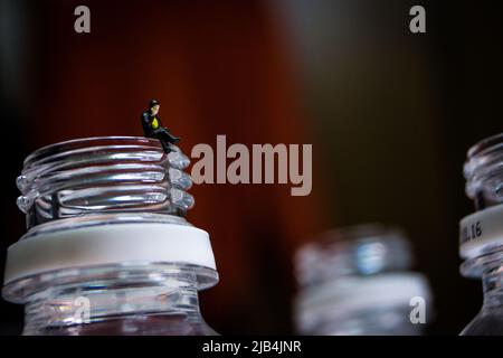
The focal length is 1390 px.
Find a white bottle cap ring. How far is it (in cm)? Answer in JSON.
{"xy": [107, 247], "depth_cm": 17.2}
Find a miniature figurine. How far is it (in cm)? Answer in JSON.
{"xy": [157, 126], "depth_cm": 18.5}
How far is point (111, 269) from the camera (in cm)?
17.4
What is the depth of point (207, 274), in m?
0.182
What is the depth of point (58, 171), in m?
0.181
